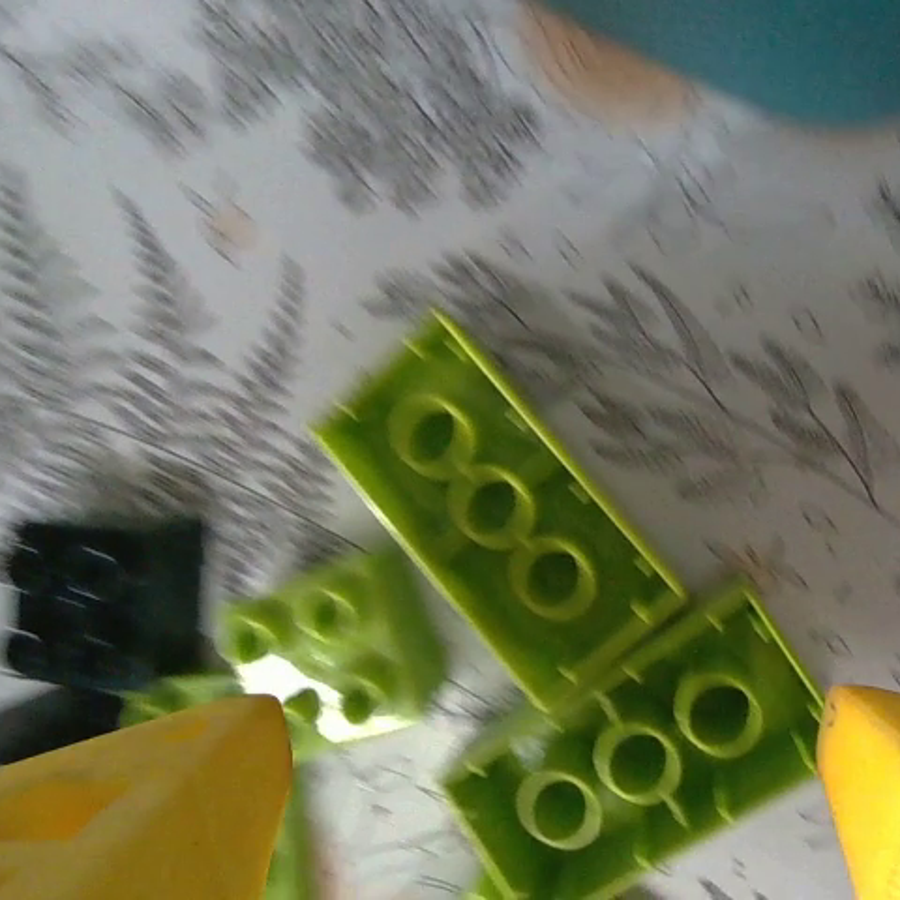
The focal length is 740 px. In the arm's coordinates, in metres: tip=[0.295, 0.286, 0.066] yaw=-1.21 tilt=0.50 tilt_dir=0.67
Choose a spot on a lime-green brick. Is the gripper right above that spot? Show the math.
Lime-green brick: pixel (441, 445)
Going straight down, the gripper lands at: (581, 668)
Error right in the picture ≈ -0.024 m
Error up in the picture ≈ 0.038 m
Picture right, in the arm's axes = (cos(yaw), sin(yaw)) = (cos(-1.21), sin(-1.21)) = (0.353, -0.936)
Picture up, in the arm's axes = (-sin(yaw), cos(yaw)) = (0.936, 0.353)
Move = error right · picture right + error up · picture up = -0.024 · (0.353, -0.936) + 0.038 · (0.936, 0.353) = (0.027, 0.036) m
Target = tip + move = (0.295, 0.286) + (0.027, 0.036) = (0.322, 0.322) m
Length of the move = √(0.027² + 0.036²) = 0.045 m
Lined up (within 0.02 m)? 0.045 ≥ 0.02, so no
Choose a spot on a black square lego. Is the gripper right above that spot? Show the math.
Black square lego: pixel (104, 591)
Going straight down, the gripper lands at: (581, 668)
Error right in the picture ≈ -0.090 m
Error up in the picture ≈ 0.013 m
Picture right, in the arm's axes = (cos(yaw), sin(yaw)) = (cos(-1.21), sin(-1.21)) = (0.353, -0.936)
Picture up, in the arm's axes = (-sin(yaw), cos(yaw)) = (0.936, 0.353)
Move = error right · picture right + error up · picture up = -0.090 · (0.353, -0.936) + 0.013 · (0.936, 0.353) = (-0.020, 0.089) m
Target = tip + move = (0.295, 0.286) + (-0.020, 0.089) = (0.275, 0.375) m
Length of the move = √((-0.020)² + 0.089²) = 0.091 m
Lined up (within 0.02 m)? 0.091 ≥ 0.02, so no
